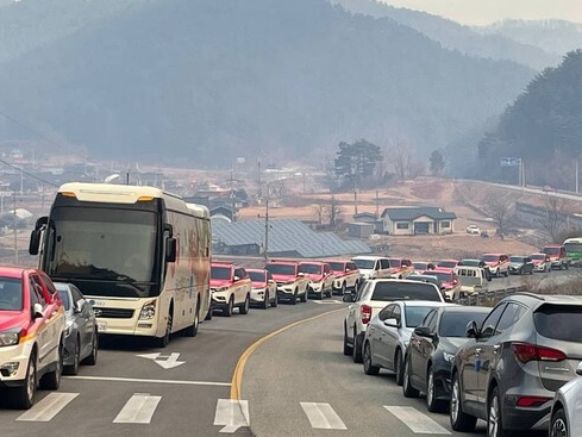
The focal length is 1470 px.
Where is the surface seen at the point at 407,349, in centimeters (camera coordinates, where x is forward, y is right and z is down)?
(2251, 179, 201)

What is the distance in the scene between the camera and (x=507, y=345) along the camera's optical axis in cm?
1503

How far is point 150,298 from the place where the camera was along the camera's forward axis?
29991 millimetres

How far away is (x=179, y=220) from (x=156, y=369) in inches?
299

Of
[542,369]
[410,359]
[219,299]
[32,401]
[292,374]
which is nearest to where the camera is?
[542,369]

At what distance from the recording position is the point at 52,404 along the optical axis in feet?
62.5

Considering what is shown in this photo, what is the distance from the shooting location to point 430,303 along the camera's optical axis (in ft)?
85.8

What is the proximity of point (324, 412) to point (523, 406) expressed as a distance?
5.11m

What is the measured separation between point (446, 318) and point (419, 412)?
197 cm

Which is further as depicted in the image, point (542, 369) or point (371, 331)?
point (371, 331)

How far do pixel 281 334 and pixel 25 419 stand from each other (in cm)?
2435

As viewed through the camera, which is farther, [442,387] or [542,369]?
[442,387]

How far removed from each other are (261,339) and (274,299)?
25.6 metres

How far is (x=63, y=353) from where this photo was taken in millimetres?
22612

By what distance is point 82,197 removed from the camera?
30370mm

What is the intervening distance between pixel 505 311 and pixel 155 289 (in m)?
14.9

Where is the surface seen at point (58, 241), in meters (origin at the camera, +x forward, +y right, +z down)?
(30.10, -4.76, 0.46)

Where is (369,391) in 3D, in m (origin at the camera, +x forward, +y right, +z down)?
(23.21, 1.24, 2.73)

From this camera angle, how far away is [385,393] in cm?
2290

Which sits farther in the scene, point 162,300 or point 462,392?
point 162,300

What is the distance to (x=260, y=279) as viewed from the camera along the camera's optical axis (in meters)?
61.2

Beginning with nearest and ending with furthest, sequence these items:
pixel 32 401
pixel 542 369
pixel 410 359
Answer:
pixel 542 369 < pixel 32 401 < pixel 410 359

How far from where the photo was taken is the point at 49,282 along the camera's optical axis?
69.5 feet
